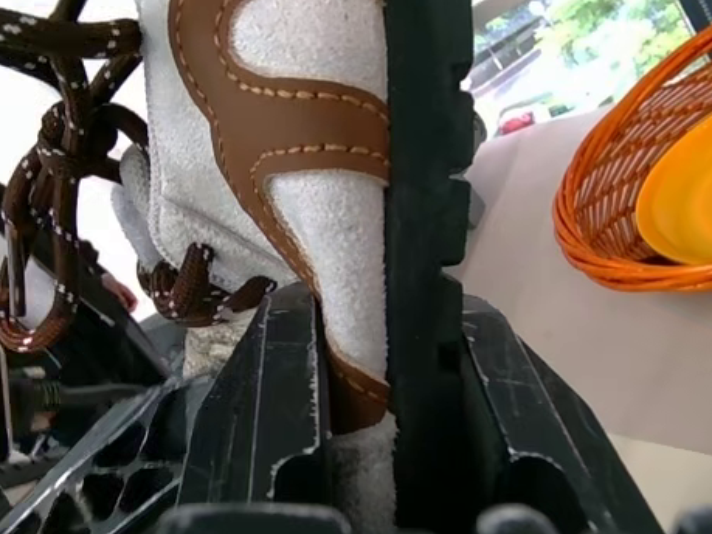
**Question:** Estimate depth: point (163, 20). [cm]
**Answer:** 8 centimetres

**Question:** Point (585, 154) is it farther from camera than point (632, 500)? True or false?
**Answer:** true

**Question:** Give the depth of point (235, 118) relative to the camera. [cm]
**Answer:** 8 centimetres

